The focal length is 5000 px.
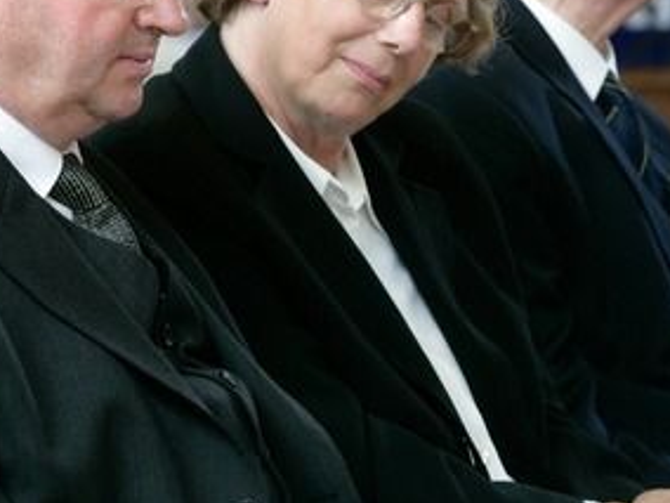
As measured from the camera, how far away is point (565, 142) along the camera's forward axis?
6.84 metres

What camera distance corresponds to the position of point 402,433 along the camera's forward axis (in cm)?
554

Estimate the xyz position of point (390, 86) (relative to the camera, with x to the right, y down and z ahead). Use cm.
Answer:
(6, -19, 571)

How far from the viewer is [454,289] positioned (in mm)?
6168

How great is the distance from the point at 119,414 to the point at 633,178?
255 cm

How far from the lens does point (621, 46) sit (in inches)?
635

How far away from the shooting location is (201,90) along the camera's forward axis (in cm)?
577

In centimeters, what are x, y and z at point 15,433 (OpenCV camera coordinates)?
(-28, 16, 431)

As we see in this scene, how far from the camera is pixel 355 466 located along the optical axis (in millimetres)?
5509

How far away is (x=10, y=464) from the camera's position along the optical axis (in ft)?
14.2

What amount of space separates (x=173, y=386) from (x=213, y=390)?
0.21 m

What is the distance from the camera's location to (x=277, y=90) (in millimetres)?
5781

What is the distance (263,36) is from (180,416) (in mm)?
1329

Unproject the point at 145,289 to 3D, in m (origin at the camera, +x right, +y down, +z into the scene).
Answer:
(-0.18, 0.04, 4.69)

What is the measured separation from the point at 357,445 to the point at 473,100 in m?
1.29

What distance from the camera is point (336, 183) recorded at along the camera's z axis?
5898 millimetres
